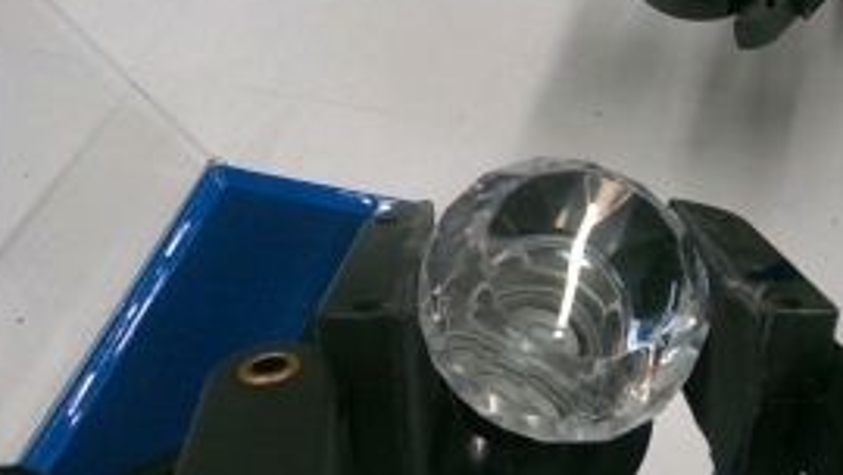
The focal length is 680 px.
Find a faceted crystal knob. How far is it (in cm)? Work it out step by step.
Location: (563, 285)
Opposite edges: (562, 160), (562, 439)
Span in pixels = 439 − 160 = 279 px
True span ≈ 4.2 cm
Depth = focal length × true span ÷ span in pixels = 680 × 4.2 ÷ 279 = 10.2 cm
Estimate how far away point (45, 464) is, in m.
0.200
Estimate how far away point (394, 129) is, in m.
0.286
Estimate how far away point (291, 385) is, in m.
0.074
